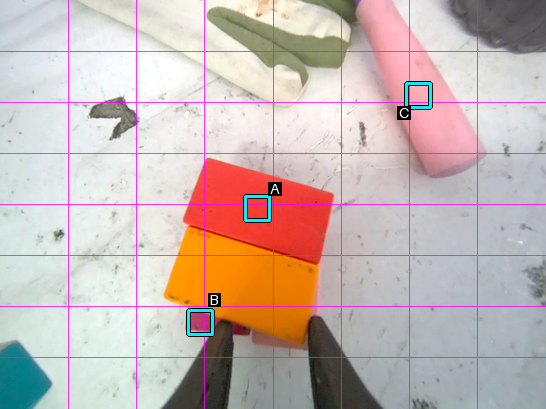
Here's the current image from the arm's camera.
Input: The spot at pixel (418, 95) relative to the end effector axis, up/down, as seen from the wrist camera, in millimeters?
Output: 78 millimetres up.
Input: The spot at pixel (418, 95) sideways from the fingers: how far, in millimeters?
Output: 78 millimetres to the right.
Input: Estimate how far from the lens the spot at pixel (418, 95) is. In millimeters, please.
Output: 117 millimetres.
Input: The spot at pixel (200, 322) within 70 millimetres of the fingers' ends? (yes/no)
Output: Yes.
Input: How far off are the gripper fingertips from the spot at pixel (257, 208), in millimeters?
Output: 46 millimetres.
